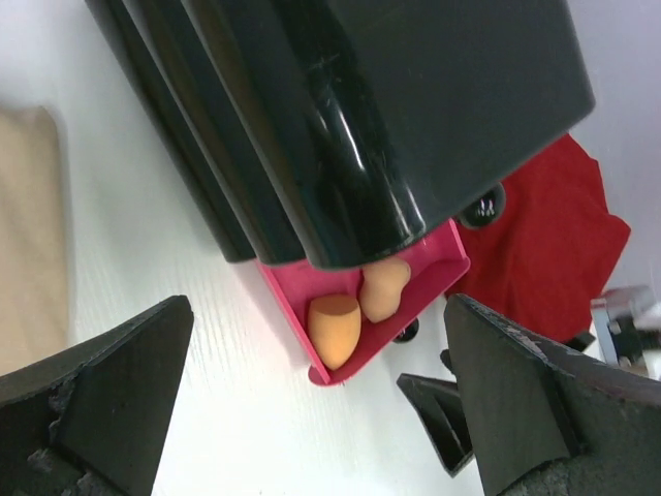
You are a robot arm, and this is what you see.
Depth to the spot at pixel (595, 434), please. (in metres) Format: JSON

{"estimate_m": 0.071}

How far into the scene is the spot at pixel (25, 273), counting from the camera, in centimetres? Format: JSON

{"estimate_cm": 23.5}

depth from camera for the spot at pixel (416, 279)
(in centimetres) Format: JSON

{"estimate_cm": 40.4}

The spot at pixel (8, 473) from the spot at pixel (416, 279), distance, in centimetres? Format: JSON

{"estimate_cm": 36.4}

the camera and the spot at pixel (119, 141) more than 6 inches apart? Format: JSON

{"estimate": true}

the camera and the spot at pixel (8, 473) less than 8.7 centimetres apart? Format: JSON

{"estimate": true}

